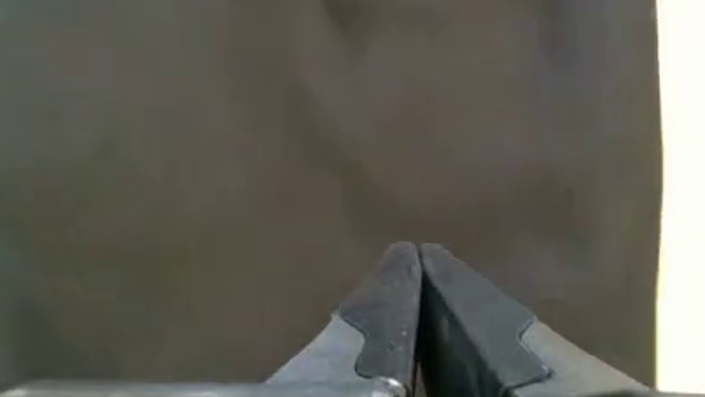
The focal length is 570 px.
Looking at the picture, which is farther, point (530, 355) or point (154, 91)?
point (154, 91)

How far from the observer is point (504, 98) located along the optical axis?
17.6 centimetres

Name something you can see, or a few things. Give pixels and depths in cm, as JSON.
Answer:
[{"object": "cloth", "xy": [219, 114], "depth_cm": 15.9}]

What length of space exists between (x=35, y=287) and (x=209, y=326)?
4.5 centimetres

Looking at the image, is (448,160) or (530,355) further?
(448,160)

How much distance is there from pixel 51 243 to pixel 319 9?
0.328ft

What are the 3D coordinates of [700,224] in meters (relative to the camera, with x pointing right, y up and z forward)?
(0.108, -0.008, 0.177)

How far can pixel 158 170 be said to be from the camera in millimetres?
155

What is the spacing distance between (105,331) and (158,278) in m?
0.018

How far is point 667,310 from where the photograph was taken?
17.1cm

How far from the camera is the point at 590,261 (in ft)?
0.561

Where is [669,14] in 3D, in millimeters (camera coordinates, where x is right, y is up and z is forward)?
(108, 63, 190)

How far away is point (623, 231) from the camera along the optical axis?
17.4cm

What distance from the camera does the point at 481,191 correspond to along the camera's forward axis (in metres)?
0.169

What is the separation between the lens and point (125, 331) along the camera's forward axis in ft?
0.489

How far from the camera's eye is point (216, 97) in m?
0.159

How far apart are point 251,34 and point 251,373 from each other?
0.095 m
